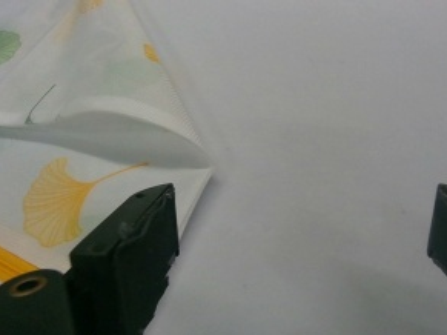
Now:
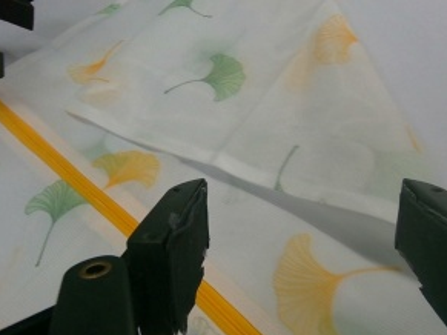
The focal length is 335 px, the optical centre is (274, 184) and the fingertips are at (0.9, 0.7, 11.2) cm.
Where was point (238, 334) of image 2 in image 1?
out of view
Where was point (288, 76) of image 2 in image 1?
[58, 33]
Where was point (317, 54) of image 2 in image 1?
[80, 7]
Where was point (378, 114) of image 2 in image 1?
[122, 38]
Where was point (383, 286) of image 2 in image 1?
[131, 180]
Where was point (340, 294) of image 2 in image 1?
[90, 197]
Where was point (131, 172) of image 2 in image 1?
out of view
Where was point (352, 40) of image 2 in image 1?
out of view
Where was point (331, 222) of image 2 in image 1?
[88, 141]
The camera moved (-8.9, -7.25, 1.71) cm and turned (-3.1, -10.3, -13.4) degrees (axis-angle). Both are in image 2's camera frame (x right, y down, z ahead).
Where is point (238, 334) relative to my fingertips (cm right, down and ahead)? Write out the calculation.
In image 1: out of view, so can't triangulate
Depth ≈ 15.4 cm
Right of the camera = (x - centre x) · depth / focal length = (238 - 274) · 15.4 / 335 = -1.7 cm
Down from the camera = (y - centre y) · depth / focal length = (334 - 184) · 15.4 / 335 = 6.9 cm
From the fingertips = (right, down, depth) - fingertips = (-1.7, 6.9, 15.4) - (0.9, 0.7, 11.2) = (-2.6, 6.2, 4.2) cm
Between the fingers? no
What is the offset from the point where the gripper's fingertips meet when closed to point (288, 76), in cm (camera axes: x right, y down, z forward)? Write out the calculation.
In image 1: (58, 33)
Lens distortion: small
With the camera's turn undone = (58, 33) rotated by (3.1, 10.3, 13.4) degrees = (169, -13)
Shift in x = 169 - 288 = -119 px
Pixels from centre = 169 - 274 = -105 px
Depth = (focal length · move right - pixels from centre · move ahead) / shift = (335 · (-8.9) - (-105) · 1.71) / (-119) = (-2981.5 - (-179.55)) / (-119) = -2801.95 / (-119) = 23.5 cm
Right of the camera = (x - centre x) · depth / focal length = (288 - 274) · 23.5 / 335 = 1.0 cm
Down from the camera = (y - centre y) · depth / focal length = (76 - 184) · 23.5 / 335 = -7.6 cm
From the fingertips = (right, down, depth) - fingertips = (1.0, -7.6, 23.5) - (0.9, 0.7, 11.2) = (0.1, -8.3, 12.3) cm
Between the fingers? no
